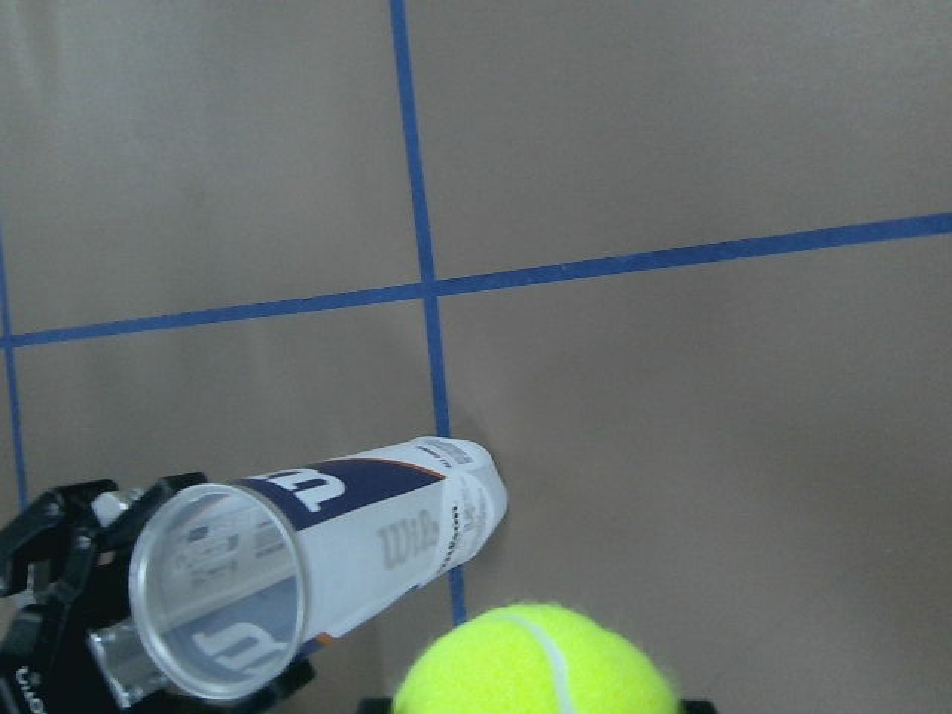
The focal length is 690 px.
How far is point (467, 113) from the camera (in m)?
0.43
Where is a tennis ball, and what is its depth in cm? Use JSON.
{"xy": [521, 658], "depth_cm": 13.9}
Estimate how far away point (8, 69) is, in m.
0.58
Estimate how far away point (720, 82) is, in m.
0.37
